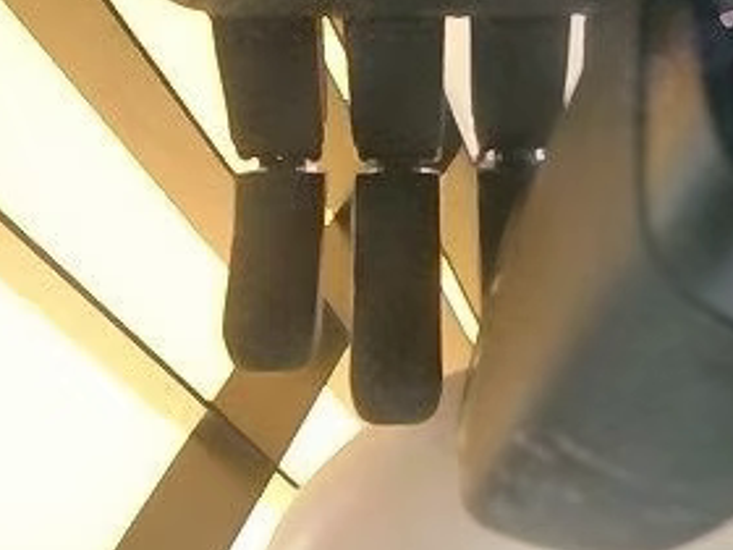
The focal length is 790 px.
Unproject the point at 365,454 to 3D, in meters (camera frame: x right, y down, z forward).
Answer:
(0.000, 0.029, 0.130)

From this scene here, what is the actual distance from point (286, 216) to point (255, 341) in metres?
0.02

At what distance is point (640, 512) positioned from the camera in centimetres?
9.2

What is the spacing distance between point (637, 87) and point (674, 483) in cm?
4.7

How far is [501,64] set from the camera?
11.3cm

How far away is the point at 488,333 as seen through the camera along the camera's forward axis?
0.306ft

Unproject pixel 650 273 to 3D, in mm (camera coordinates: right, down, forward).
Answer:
(23, 0, 62)

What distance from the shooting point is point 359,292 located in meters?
0.12

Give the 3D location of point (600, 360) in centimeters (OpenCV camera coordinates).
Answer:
(2.2, 0.8, 7.2)

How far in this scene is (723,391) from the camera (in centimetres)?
6.7

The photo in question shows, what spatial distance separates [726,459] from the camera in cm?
7.7

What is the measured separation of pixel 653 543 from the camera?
0.10m

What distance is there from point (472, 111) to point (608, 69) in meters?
0.06

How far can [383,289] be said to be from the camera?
0.403ft

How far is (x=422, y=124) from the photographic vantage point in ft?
0.40

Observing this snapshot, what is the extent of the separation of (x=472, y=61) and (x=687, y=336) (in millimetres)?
64
